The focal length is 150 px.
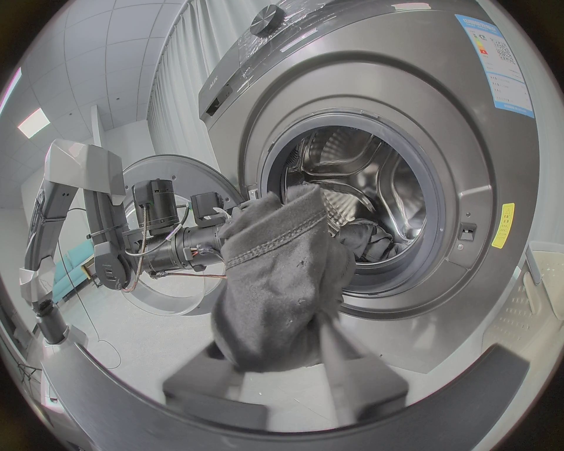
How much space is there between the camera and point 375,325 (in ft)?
0.87

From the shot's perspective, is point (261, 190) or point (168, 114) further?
point (168, 114)

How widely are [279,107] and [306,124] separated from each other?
60 mm

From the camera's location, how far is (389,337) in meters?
0.25

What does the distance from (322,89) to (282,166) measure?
159 millimetres

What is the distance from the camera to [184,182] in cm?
28.7

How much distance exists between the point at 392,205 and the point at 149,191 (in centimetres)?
55.1

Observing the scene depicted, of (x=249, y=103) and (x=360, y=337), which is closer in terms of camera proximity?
(x=249, y=103)

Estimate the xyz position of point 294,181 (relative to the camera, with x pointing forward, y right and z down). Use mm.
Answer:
(518, 40, -151)

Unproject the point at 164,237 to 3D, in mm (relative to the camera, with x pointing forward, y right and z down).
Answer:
(181, -167, 18)

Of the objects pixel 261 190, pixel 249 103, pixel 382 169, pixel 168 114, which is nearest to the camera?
pixel 249 103

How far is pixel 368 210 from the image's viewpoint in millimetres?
445

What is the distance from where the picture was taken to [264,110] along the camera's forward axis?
218mm

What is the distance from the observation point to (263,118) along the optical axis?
22.8 cm

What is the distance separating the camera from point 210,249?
177mm

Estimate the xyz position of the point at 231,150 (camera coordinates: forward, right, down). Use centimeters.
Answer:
(31.6, -11.6, -17.1)

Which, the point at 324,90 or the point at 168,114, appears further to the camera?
the point at 168,114

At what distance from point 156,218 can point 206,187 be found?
15.0cm

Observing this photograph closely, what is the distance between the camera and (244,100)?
0.730 ft

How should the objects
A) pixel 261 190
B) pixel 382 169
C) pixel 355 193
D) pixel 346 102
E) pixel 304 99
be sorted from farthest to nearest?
pixel 355 193, pixel 382 169, pixel 261 190, pixel 304 99, pixel 346 102

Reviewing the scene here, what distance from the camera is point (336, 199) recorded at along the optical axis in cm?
52.9

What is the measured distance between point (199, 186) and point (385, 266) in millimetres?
421

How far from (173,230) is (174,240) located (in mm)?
15
